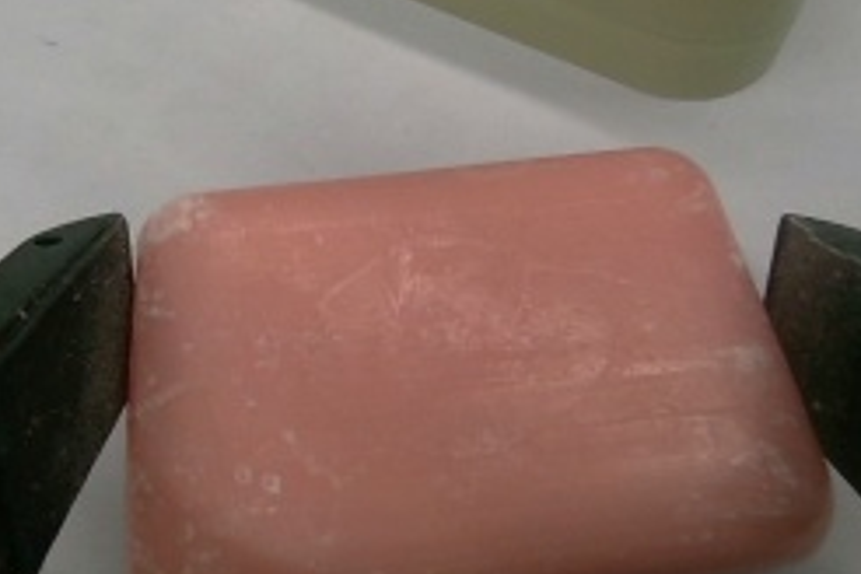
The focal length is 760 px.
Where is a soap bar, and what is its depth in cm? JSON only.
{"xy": [463, 414], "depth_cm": 7.4}
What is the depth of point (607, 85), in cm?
14.2
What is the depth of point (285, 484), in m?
0.072
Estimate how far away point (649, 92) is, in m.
0.140
